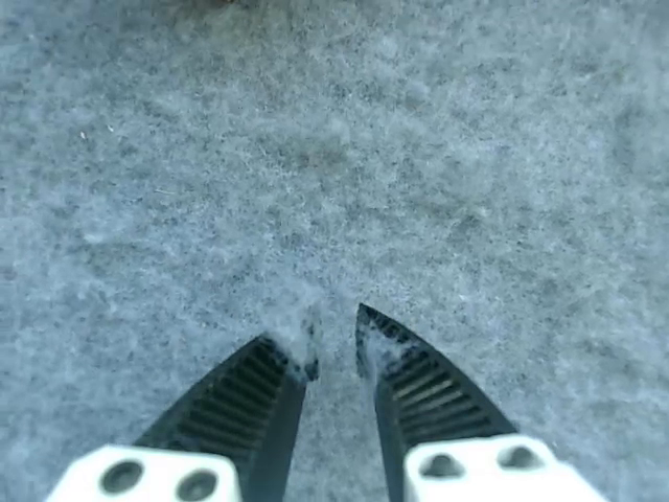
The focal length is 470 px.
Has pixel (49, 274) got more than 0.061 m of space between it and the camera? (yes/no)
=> Yes.
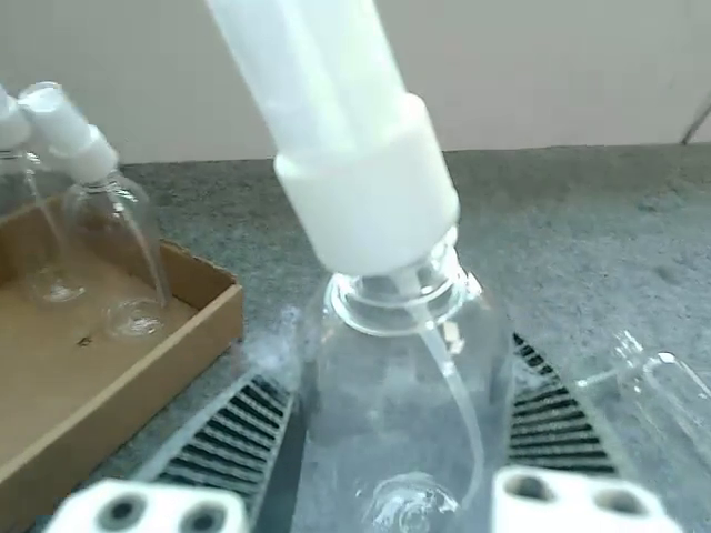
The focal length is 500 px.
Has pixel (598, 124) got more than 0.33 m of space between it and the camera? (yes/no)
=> Yes.
